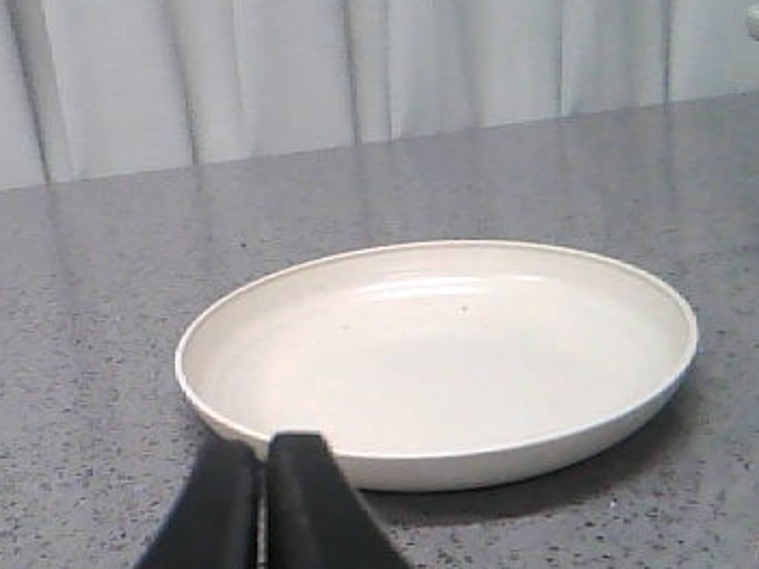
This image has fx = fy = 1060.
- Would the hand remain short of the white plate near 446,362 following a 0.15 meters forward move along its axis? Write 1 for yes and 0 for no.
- 1
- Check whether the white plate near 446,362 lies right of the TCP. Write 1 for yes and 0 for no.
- 1
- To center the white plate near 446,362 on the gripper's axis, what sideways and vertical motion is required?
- right: 0.085 meters, down: 0.133 meters
